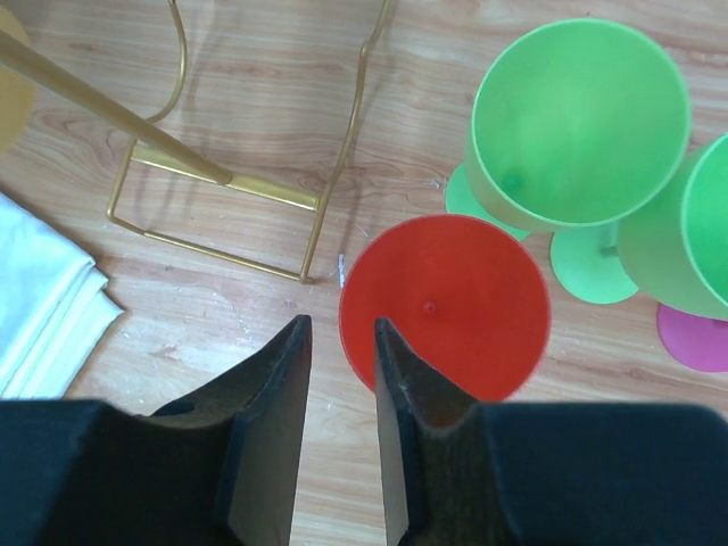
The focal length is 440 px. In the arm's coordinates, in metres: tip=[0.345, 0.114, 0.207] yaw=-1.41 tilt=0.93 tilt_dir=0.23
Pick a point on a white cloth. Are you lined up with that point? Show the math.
White cloth: at (57, 313)
Going straight down, the gripper lands at: (351, 322)
Gap right in the picture ≈ -0.250 m
Gap up in the picture ≈ -0.004 m
Picture right, in the arm's axes = (cos(yaw), sin(yaw)) = (cos(-1.41), sin(-1.41)) = (0.160, -0.987)
Picture up, in the arm's axes = (-sin(yaw), cos(yaw)) = (0.987, 0.160)
Move = gap right · picture right + gap up · picture up = -0.250 · (0.160, -0.987) + (-0.004) · (0.987, 0.160) = (-0.044, 0.246) m
New position = tip + move = (0.345, 0.114) + (-0.044, 0.246) = (0.301, 0.360) m
Distance to move = √((-0.044)² + 0.246²) = 0.250 m
Lined up (within 0.02 m)? 0.250 ≥ 0.02, so no
